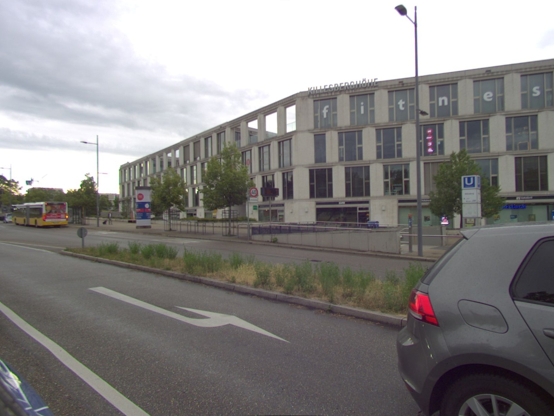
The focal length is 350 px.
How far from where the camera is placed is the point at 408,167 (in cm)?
3683

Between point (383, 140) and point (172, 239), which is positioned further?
point (383, 140)

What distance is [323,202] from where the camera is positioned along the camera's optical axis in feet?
130

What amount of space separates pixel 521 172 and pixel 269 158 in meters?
28.2

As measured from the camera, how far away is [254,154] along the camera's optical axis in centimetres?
4746

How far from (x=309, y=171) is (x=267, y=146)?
26.5 feet

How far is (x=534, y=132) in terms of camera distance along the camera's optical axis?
3310 cm

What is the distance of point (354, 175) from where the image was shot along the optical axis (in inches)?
1533

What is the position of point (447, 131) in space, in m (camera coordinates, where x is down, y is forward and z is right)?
(-7.73, 35.39, 17.81)

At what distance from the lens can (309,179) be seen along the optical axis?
40517mm

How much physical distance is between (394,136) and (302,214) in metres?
13.2

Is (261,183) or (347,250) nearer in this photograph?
(347,250)

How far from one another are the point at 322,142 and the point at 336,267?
33711mm

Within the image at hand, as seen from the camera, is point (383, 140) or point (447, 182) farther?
point (383, 140)

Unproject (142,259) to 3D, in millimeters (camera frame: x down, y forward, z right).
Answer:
(1558, 10951, -4213)

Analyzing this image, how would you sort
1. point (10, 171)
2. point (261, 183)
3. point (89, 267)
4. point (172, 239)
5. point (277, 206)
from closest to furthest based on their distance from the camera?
point (89, 267) → point (172, 239) → point (277, 206) → point (261, 183) → point (10, 171)

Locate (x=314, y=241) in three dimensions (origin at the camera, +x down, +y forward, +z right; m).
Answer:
(1.69, 17.93, 1.97)

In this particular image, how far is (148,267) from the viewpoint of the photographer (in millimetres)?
9218

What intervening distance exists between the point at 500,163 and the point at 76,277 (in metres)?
37.6

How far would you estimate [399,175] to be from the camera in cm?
4134

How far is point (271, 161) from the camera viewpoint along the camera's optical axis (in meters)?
44.6

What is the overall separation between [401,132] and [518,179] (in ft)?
40.2

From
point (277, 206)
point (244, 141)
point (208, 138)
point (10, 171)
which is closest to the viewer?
point (277, 206)
